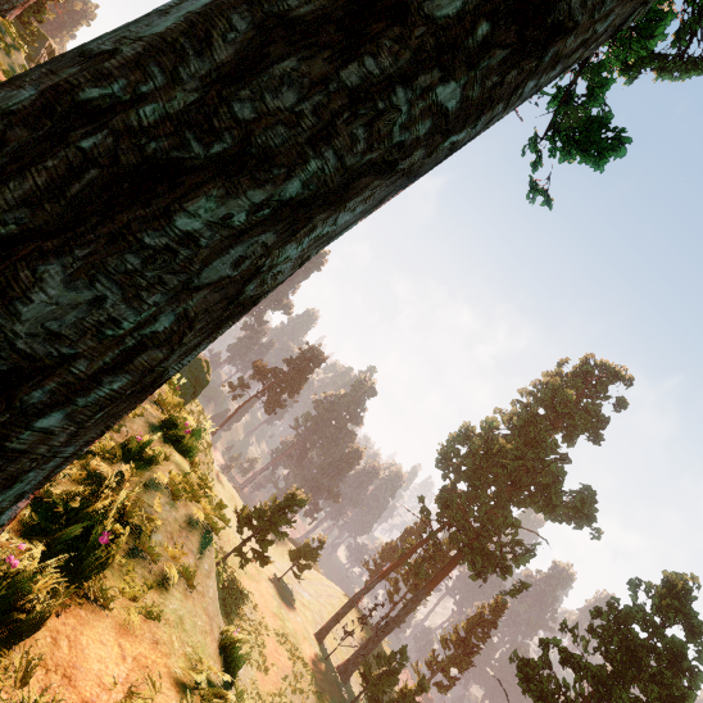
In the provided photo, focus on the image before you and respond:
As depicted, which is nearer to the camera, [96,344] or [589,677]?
[96,344]

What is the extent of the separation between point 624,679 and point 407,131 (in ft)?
96.7

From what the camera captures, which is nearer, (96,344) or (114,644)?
(96,344)

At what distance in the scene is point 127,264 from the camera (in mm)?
1299

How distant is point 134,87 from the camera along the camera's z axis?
1.26 meters

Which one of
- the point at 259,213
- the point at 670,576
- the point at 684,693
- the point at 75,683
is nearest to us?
the point at 259,213

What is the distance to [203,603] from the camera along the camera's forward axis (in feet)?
13.0

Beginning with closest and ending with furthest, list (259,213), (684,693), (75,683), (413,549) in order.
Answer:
1. (259,213)
2. (75,683)
3. (684,693)
4. (413,549)

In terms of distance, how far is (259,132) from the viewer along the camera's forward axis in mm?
1383

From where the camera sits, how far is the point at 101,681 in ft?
8.69

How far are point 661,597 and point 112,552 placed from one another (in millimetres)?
29515

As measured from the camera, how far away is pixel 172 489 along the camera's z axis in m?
4.45

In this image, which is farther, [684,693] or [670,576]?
[670,576]

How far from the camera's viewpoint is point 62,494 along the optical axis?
3388 mm

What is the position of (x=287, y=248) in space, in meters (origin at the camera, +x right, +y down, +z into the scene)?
(-0.25, -0.41, 1.66)

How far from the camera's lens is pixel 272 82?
137 centimetres

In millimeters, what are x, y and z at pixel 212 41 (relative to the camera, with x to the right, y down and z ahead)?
(-441, -981, 1324)

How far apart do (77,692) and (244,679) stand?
2986 cm

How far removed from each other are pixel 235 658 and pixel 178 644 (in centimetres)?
89

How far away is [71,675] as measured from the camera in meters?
2.54

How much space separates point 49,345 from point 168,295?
1.22 ft

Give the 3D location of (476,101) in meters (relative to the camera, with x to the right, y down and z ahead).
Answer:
(0.55, -1.10, 1.81)

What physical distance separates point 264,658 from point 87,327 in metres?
34.9
